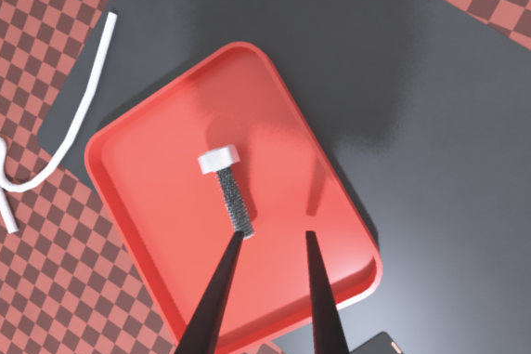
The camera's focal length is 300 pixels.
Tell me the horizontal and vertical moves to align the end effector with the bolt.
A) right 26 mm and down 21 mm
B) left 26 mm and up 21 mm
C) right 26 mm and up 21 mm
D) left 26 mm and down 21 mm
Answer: B)
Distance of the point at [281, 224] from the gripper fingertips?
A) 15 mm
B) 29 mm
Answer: A)
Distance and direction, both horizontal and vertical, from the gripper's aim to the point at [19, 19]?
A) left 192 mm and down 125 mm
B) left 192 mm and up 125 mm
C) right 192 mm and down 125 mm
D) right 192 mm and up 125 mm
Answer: B)
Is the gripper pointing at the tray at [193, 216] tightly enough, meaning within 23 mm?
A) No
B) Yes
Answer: A)
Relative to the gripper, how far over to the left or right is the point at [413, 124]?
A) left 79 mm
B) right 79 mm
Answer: B)
